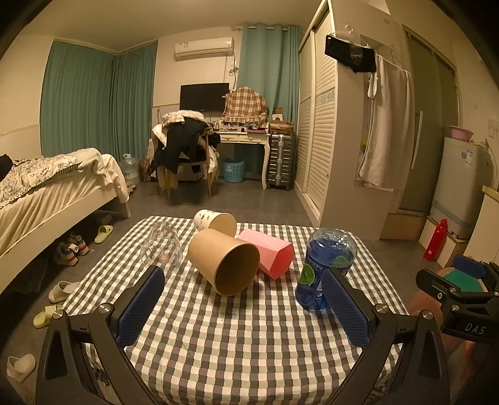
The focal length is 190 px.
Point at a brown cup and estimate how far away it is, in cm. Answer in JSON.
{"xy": [214, 263], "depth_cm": 24.6}
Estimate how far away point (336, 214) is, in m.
1.31
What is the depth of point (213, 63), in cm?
219.1
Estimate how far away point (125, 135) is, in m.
2.81
